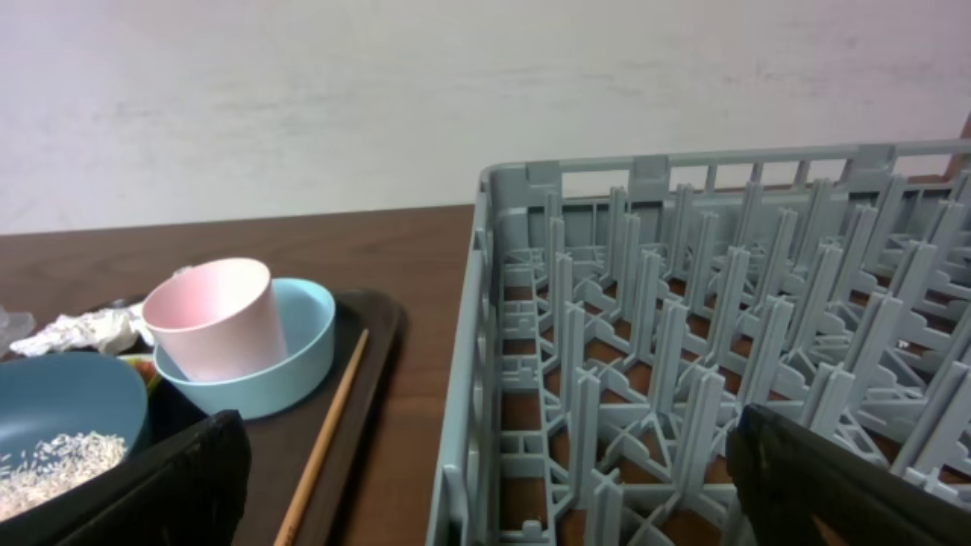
Input: If the light blue bowl located at (x=261, y=393) were pushed a little toward the right edge of the frame, would it get farther from the centre?
Output: no
Input: If the camera image were mistakenly flipped horizontally, would the rice located at (x=69, y=460) appear to the left or right of the gripper?
Output: right
Input: To spot the light blue bowl located at (x=261, y=393) near the end of an edge-to-edge sweep of the photo, should the sweep begin at the left or right edge?
Output: right
